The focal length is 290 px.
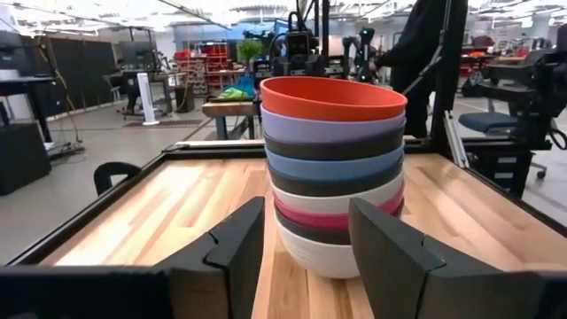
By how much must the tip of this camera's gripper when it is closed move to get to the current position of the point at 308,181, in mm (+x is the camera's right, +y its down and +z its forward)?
(10, -3, 143)

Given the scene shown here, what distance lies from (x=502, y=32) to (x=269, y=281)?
18.060 feet

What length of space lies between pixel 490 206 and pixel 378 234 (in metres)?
0.524

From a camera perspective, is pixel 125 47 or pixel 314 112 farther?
pixel 125 47

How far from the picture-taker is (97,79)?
549.0cm

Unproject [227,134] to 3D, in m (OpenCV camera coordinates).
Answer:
(-0.413, -0.199, 2.041)

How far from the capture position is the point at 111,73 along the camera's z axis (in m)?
5.664

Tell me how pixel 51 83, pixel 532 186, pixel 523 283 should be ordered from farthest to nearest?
pixel 51 83, pixel 532 186, pixel 523 283

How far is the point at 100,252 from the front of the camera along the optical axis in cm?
40.2

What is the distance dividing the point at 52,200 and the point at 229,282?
129.34 inches

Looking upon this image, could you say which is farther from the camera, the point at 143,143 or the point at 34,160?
the point at 143,143

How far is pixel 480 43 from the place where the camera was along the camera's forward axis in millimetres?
4321

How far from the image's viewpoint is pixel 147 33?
17.466 feet

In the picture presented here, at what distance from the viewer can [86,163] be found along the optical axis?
349.1 centimetres

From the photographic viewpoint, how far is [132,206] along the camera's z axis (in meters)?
0.534

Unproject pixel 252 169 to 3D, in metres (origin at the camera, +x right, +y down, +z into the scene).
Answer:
(-0.078, 0.018, 0.690)

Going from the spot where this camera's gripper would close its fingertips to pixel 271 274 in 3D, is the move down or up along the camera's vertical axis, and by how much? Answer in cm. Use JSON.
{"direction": "down", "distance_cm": 11.9}

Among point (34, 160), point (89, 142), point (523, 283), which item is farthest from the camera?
point (89, 142)

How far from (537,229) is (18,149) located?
12.773ft

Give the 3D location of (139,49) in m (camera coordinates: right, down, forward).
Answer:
(-2.699, -2.093, 5.266)

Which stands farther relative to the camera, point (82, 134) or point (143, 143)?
point (82, 134)

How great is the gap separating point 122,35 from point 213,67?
185.2cm

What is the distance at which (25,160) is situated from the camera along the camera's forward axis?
2.911 metres

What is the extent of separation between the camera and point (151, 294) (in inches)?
1.38

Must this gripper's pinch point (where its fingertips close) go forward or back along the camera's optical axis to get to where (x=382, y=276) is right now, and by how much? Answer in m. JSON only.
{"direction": "back", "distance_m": 0.031}

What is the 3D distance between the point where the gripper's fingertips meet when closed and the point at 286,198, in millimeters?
167

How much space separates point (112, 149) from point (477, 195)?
4.475 meters
